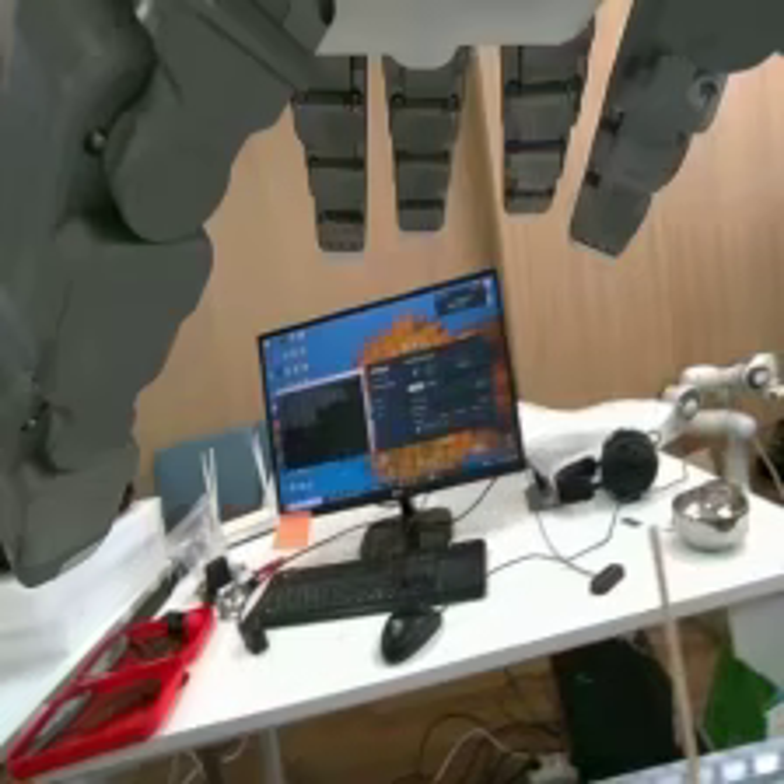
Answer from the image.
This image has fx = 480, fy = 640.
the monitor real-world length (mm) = 538
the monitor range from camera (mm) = 1036
